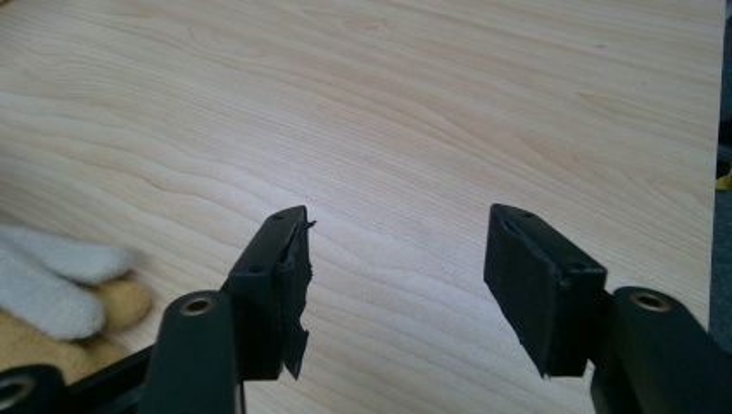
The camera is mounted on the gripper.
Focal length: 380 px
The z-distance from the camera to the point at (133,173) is 22 centimeters.
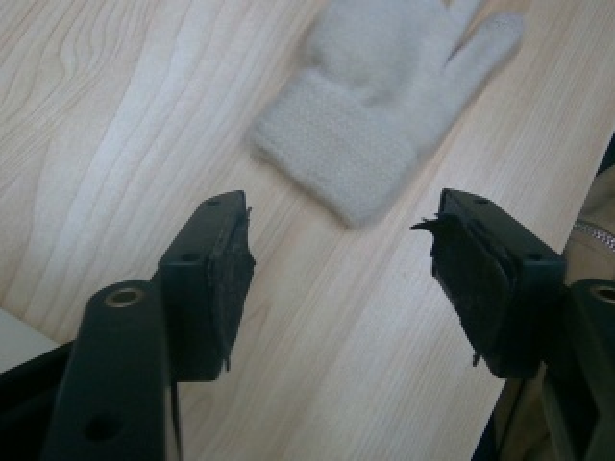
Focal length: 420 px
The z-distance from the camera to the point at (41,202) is 20 centimeters.
